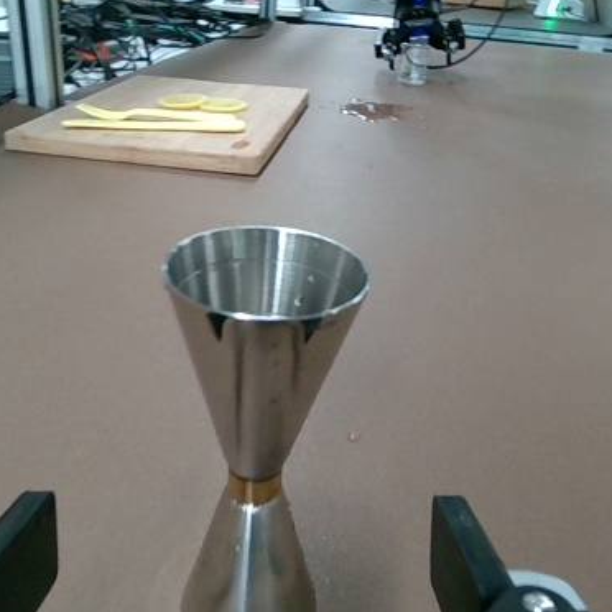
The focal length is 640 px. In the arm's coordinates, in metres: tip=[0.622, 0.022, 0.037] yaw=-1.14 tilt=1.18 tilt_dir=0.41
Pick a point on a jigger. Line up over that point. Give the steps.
Jigger: at (265, 298)
Going straight down, the gripper lands at: (247, 506)
Error right in the picture ≈ 0.003 m
Error up in the picture ≈ 0.023 m
Picture right, in the arm's axes = (cos(yaw), sin(yaw)) = (cos(-1.14), sin(-1.14)) = (0.418, -0.909)
Picture up, in the arm's axes = (-sin(yaw), cos(yaw)) = (0.909, 0.418)
Move = error right × picture right + error up × picture up = 0.003 × (0.418, -0.909) + 0.023 × (0.909, 0.418) = (0.022, 0.007) m
Goal = tip + move = (0.622, 0.022) + (0.022, 0.007) = (0.644, 0.029) m
Distance to move = √(0.022² + 0.007²) = 0.023 m
Lined up before moving (within 0.02 m)? 0.023 ≥ 0.02, so no
